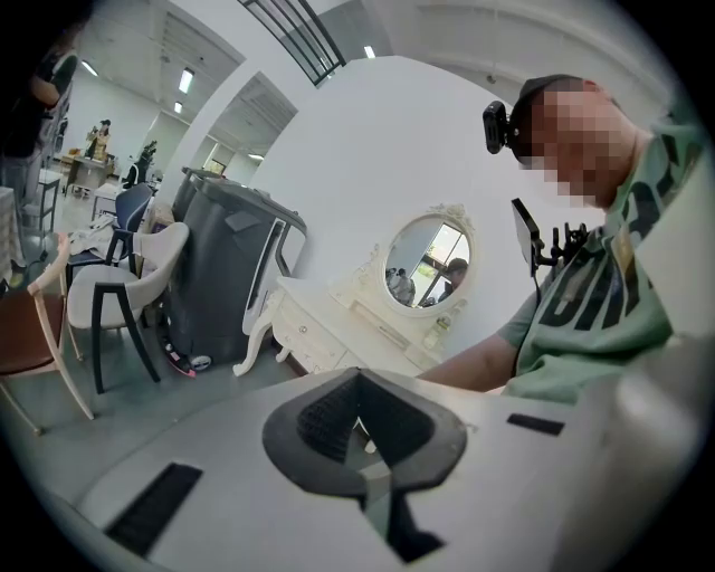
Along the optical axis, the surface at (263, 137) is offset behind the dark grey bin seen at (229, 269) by 99 in.
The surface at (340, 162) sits 48 in from the camera.
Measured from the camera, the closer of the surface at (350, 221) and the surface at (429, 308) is the surface at (429, 308).
